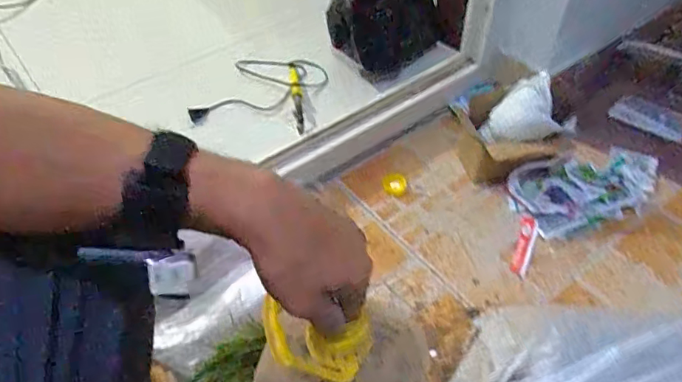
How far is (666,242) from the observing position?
0.84 m

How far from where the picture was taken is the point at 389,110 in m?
0.99

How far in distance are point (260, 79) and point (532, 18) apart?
0.54m

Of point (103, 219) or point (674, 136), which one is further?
point (674, 136)

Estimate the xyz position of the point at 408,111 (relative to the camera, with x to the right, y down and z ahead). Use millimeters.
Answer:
(127, -151, 1007)

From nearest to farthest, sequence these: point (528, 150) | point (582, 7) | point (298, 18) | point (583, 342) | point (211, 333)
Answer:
point (583, 342)
point (211, 333)
point (528, 150)
point (582, 7)
point (298, 18)

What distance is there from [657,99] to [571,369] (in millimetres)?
656

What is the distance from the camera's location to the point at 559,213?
34.59 inches

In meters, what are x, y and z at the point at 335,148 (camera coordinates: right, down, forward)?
(-0.009, -0.076, 0.952)

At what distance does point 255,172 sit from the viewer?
33.5 centimetres

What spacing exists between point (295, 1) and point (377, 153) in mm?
701

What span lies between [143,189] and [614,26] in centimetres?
100.4

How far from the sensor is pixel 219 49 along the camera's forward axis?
1194mm

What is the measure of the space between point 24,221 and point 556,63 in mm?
963

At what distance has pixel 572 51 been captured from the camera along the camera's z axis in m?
1.02

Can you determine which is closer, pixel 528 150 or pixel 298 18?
pixel 528 150

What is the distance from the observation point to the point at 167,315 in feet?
2.44

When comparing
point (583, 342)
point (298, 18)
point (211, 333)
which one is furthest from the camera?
point (298, 18)

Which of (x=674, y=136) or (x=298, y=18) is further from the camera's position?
(x=298, y=18)

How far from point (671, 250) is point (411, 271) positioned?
404 mm

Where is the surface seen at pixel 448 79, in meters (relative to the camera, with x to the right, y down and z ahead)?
(0.212, -0.222, 1.052)

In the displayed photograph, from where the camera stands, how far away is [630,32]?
1.03 metres

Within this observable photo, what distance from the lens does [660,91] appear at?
100.2 cm
